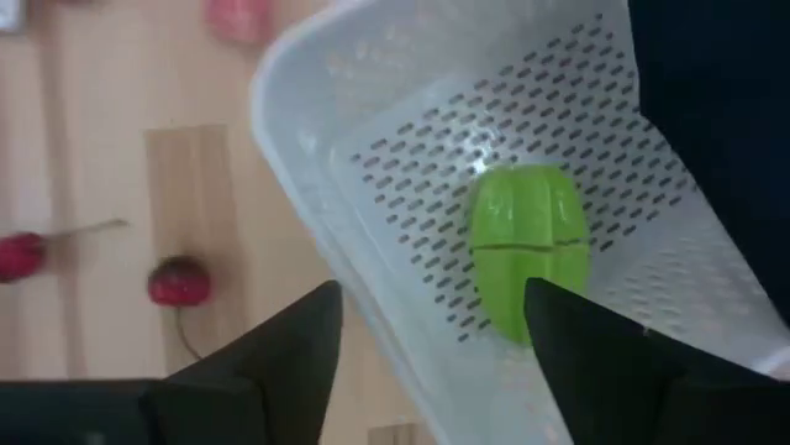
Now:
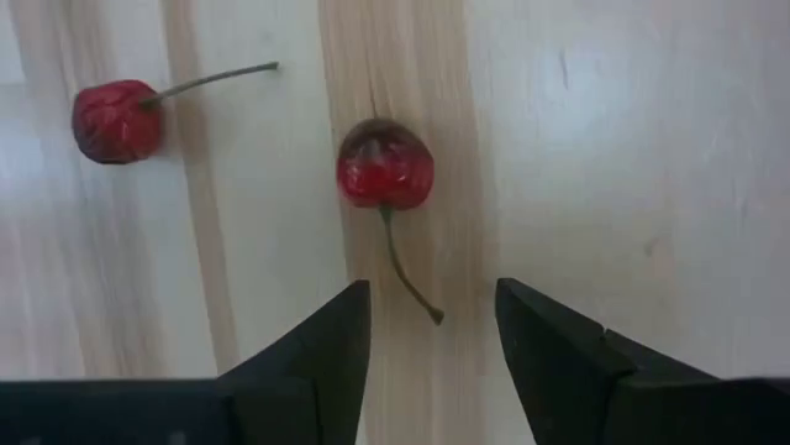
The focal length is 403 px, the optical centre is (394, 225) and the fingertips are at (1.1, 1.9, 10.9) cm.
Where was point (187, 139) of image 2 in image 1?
[61, 261]
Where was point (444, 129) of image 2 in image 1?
[222, 257]
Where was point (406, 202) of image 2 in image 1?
[189, 303]
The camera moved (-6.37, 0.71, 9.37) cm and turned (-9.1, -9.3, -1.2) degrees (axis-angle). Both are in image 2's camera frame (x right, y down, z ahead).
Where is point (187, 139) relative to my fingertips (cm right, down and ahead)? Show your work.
Same point in image 1: (61, 261)
Lens distortion: small
Corrected for the turn = (61, 261) rotated by (9.1, 9.3, 1.2) degrees = (159, 191)
Shift in y = 191 − 139 = 52 px
Pixels from centre = 191 − 225 = -34 px
Depth = (focal length × move down − pixels from centre × move ahead) ÷ shift = (403 × 0.71 − (-34) × 9.37) ÷ 52 = (286.13 − (-318.58)) ÷ 52 = 604.71 ÷ 52 = 11.6 cm
Right of the camera = (x − centre x) × depth ÷ focal length = (187 − 394) × 11.6 ÷ 403 = -6.0 cm
Down from the camera = (y − centre y) × depth ÷ focal length = (139 − 225) × 11.6 ÷ 403 = -2.5 cm
From the fingertips = (right, down, depth) − fingertips = (-6.0, -2.5, 11.6) − (1.1, 1.9, 10.9) = (-7.1, -4.4, 0.7) cm
Between the fingers? no
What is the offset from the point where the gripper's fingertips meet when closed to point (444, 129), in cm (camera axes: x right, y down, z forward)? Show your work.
Same point in image 1: (222, 257)
Lens distortion: small
Corrected for the turn = (222, 257) rotated by (9.1, 9.3, 1.2) degrees = (295, 190)
Shift in x = 295 − 444 = -149 px
Pixels from centre = 295 − 394 = -99 px
Depth = (focal length × move right − pixels from centre × move ahead) ÷ shift = (403 × (-6.37) − (-99) × 9.37) ÷ (-149) = (-2567.11 − (-927.63)) ÷ (-149) = -1639.48 ÷ (-149) = 11.0 cm
Right of the camera = (x − centre x) × depth ÷ focal length = (444 − 394) × 11.0 ÷ 403 = 1.4 cm
Down from the camera = (y − centre y) × depth ÷ focal length = (129 − 225) × 11.0 ÷ 403 = -2.6 cm
From the fingertips = (right, down, depth) − fingertips = (1.4, -2.6, 11.0) − (1.1, 1.9, 10.9) = (0.3, -4.5, 0.1) cm
Between the fingers? no
